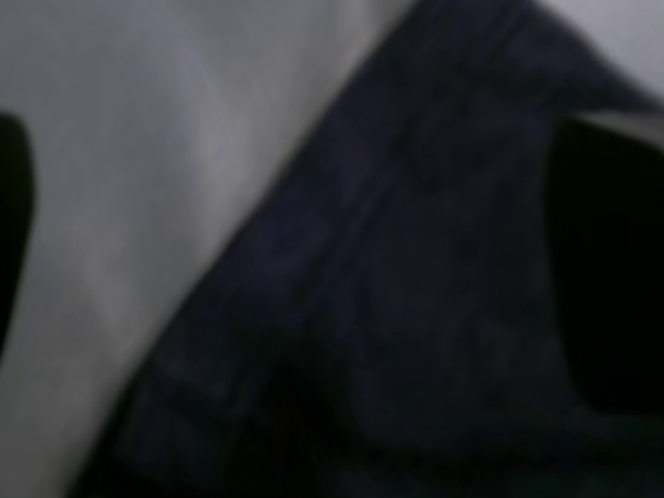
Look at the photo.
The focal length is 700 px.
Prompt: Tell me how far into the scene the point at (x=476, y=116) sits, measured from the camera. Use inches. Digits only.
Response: 7.7

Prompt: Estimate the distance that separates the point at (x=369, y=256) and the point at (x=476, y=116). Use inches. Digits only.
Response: 2.0

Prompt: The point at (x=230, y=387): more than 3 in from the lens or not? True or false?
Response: true

